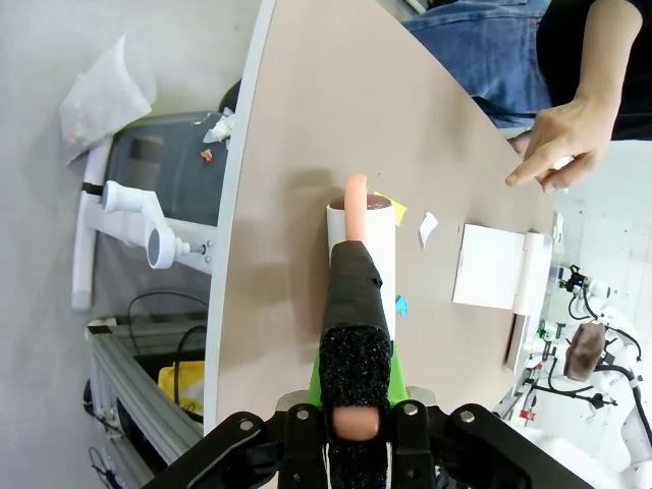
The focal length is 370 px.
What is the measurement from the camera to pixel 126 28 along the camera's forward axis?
79.5cm

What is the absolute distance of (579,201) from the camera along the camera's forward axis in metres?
3.086

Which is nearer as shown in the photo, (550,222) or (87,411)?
(87,411)

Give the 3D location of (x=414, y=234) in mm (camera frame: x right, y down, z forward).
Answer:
(85, -15, 350)

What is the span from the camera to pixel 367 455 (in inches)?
3.73

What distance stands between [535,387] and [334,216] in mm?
2709

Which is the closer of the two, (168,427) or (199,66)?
(168,427)

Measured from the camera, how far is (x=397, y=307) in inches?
13.55

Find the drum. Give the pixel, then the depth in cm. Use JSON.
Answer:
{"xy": [380, 229], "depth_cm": 22.7}

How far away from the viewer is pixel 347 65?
0.812 ft

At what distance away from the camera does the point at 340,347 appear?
10.0cm

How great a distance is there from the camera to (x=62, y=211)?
30.27 inches

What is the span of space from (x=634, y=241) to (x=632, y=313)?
0.681 m

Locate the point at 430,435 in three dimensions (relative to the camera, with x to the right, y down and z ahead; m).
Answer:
(0.030, 0.053, 0.094)

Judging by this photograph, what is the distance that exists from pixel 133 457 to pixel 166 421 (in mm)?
375

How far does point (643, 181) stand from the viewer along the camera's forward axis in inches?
100.95

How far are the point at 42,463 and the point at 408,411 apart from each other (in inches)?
47.66

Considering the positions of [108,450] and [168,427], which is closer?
[168,427]
